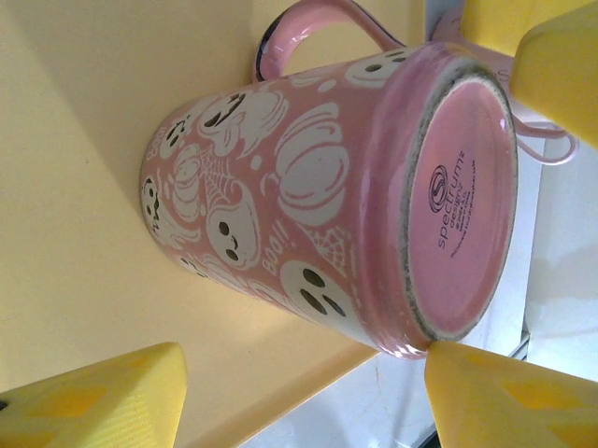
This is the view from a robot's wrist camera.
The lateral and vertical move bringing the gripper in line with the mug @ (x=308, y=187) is 0.0 centimetres right and 4.4 centimetres up.
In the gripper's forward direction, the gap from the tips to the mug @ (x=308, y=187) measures 0.8 centimetres.
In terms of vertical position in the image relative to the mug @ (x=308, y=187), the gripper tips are further down.
